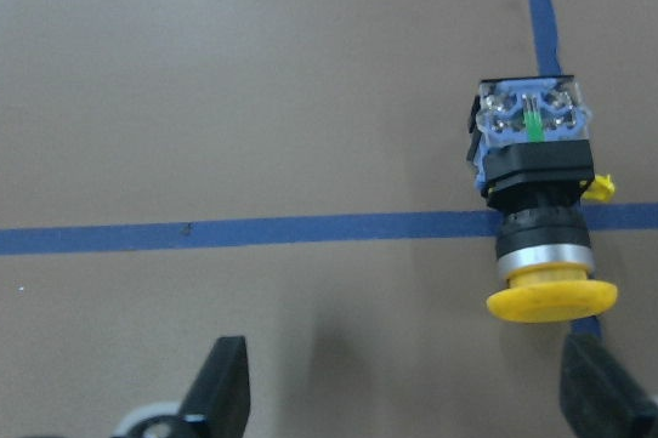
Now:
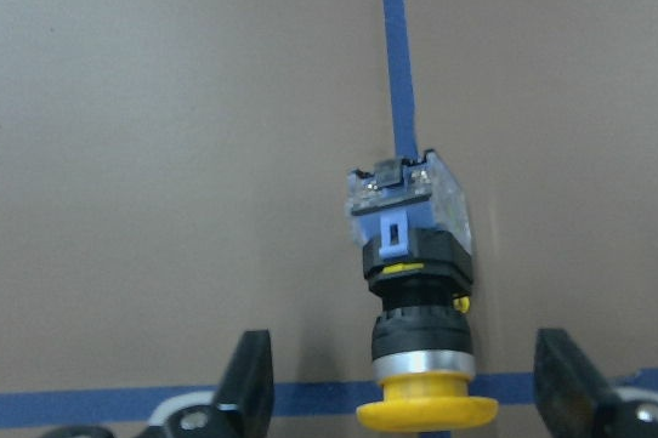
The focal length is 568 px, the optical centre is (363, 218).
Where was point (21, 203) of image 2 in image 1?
[194, 67]
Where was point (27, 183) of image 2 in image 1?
[196, 49]
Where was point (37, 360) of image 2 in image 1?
[233, 199]
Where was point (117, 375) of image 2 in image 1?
[300, 211]
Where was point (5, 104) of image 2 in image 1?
out of view
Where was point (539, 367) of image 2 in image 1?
on the gripper
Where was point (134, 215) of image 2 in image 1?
[294, 75]
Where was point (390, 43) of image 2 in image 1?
out of view
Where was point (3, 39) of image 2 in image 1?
out of view
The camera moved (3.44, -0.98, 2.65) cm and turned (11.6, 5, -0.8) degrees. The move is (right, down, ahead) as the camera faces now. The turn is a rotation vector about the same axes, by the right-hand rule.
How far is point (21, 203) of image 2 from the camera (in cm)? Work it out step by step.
In image 1: (194, 67)
Lens distortion: small
Without the rotation = (194, 67) rotated by (-11.6, -5, 0.8) degrees = (146, 180)
Parallax in x = 146 − 21 = 125 px
Pixels from centre = 146 − 363 = -217 px
Depth = (focal length × move right − pixels from centre × move ahead) / parallax = (568 × 3.44 − (-217) × 2.65) / 125 = (1953.92 − (-575.05)) / 125 = 2528.97 / 125 = 20.2 cm
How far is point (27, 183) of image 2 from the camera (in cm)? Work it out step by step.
In image 1: (196, 49)
Lens distortion: small
Without the rotation = (196, 49) rotated by (-11.6, -5, 0.8) degrees = (150, 163)
Parallax in x = 150 − 27 = 123 px
Pixels from centre = 150 − 363 = -213 px
Depth = (focal length × move right − pixels from centre × move ahead) / parallax = (568 × 3.44 − (-213) × 2.65) / 123 = (1953.92 − (-564.45)) / 123 = 2518.37 / 123 = 20.5 cm
